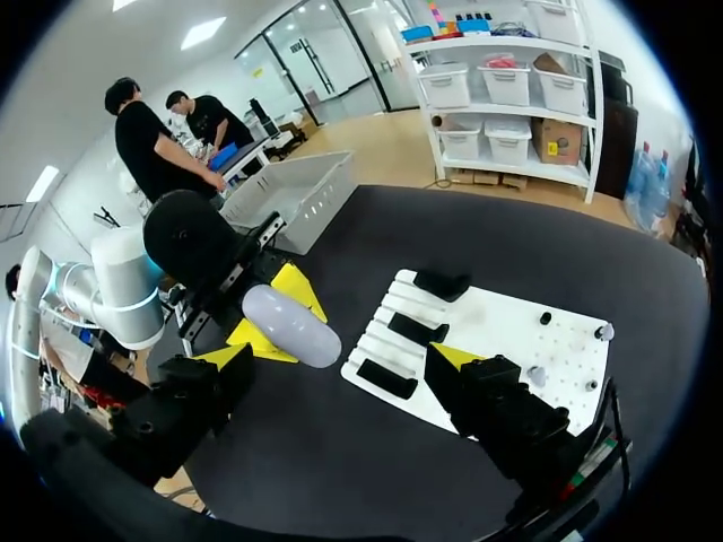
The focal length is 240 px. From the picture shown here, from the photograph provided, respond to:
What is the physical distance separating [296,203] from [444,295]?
44.4cm

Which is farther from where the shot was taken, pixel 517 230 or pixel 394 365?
pixel 517 230

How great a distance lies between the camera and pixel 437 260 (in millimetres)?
308

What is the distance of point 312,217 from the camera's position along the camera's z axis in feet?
1.367

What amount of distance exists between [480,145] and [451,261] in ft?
4.816

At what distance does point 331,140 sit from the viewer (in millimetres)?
3057

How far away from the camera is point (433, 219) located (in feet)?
1.170

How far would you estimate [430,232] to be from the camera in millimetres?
344

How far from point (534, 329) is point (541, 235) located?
5.73 inches

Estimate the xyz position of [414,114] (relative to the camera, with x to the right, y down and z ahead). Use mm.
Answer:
(889, -1996, 2663)

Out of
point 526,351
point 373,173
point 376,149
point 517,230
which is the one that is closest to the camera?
point 526,351

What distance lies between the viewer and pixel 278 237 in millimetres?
404

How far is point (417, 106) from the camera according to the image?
9.258 ft

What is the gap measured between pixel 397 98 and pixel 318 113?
152.6 cm

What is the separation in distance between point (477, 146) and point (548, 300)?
145.7cm

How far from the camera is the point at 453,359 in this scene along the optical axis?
0.277 ft

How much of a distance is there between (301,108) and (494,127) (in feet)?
12.122

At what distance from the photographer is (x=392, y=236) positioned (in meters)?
0.370

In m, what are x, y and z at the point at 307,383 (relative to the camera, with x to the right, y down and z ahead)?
(-0.049, 0.149, 0.267)

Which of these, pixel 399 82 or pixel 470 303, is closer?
pixel 470 303

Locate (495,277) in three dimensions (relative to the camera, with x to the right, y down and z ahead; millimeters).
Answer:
(182, 17, 254)

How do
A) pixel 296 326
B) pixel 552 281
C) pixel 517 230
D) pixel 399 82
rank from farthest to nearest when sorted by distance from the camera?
1. pixel 399 82
2. pixel 517 230
3. pixel 552 281
4. pixel 296 326

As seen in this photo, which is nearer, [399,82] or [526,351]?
[526,351]
